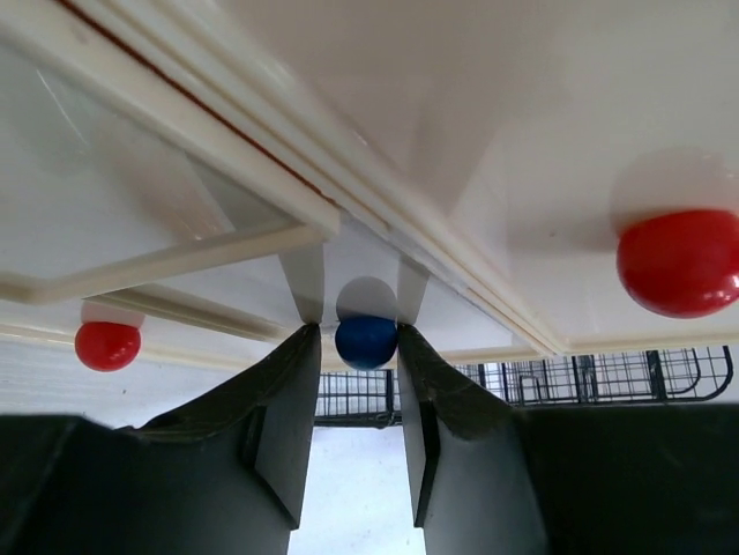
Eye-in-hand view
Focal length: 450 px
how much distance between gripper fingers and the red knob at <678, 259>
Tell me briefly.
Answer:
0.099m.
